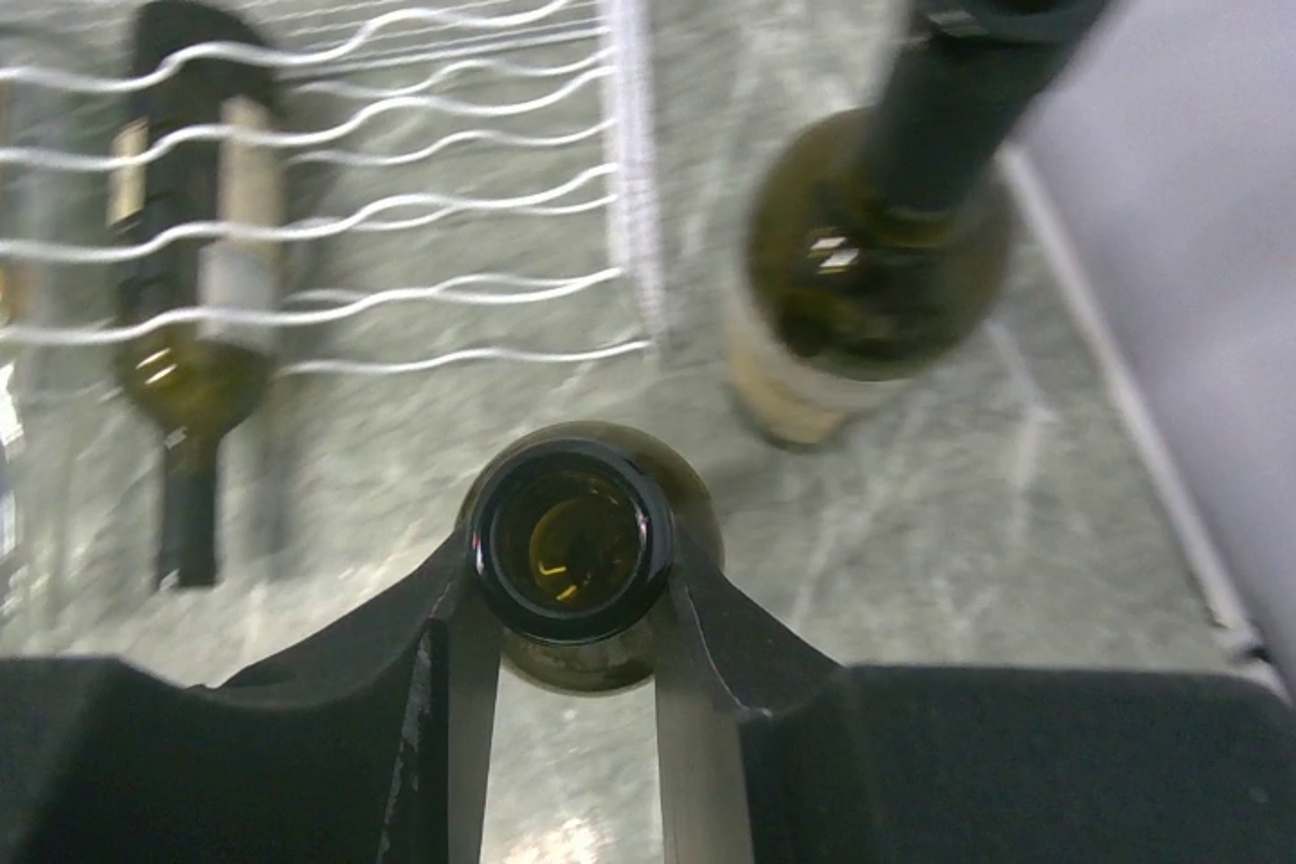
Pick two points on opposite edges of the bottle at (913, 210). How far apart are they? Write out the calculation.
Physical span ~ 6.1 cm
Endpoints: (777, 160), (1008, 246)
Span in pixels = sqrt((1008 - 777)**2 + (246 - 160)**2) = 246 px
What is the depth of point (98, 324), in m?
0.431
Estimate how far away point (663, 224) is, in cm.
41.4
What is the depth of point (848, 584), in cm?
37.6
